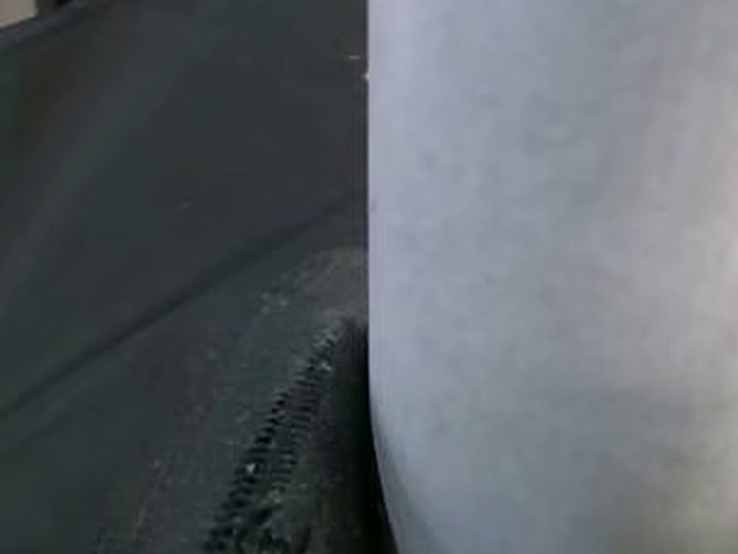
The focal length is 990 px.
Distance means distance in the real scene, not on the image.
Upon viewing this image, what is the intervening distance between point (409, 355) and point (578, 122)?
0.020m

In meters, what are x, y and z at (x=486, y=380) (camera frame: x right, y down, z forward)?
(0.007, 0.006, 0.058)

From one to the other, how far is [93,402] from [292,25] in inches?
7.26

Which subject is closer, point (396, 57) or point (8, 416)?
point (396, 57)

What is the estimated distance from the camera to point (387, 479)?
0.235 ft

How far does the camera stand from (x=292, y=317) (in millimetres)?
76

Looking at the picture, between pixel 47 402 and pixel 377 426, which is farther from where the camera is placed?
pixel 47 402

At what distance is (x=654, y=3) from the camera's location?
0.152 ft

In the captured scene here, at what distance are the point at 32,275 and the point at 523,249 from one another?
23.6 centimetres

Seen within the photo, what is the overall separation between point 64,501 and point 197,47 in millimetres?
190

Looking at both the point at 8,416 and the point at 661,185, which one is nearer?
the point at 661,185

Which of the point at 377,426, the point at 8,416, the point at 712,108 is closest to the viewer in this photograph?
the point at 712,108

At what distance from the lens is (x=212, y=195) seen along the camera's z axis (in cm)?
29.4

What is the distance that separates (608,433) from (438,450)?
0.47 inches

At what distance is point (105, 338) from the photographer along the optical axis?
9.91 inches

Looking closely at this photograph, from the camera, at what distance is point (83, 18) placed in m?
0.375

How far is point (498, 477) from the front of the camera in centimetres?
6.2

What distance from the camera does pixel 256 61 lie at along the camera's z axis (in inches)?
13.79

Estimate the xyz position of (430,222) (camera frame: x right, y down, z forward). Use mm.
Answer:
(4, -3, 57)

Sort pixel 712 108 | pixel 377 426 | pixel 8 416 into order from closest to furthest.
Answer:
pixel 712 108
pixel 377 426
pixel 8 416

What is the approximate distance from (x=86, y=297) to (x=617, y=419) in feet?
0.732

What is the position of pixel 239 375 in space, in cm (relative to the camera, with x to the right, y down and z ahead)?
(-0.9, 0.7, 7.2)

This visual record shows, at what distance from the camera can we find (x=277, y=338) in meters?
0.074
